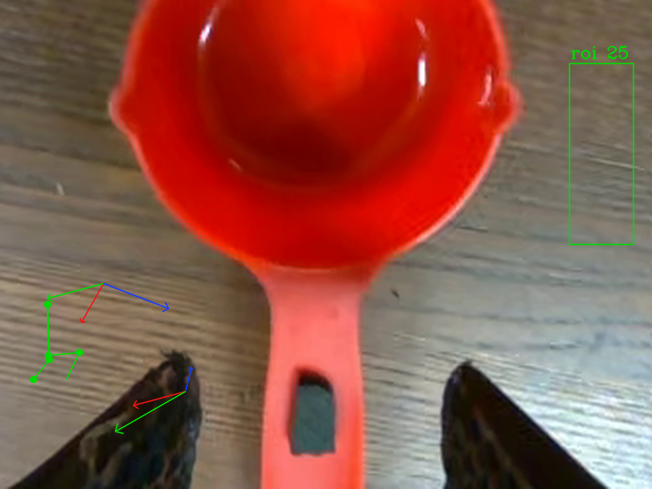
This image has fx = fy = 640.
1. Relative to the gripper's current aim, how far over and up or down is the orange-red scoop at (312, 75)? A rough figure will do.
Correction is 0.00 m left and 0.03 m up.
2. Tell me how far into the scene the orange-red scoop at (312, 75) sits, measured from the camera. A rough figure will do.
It's roughly 0.12 m from the lens.
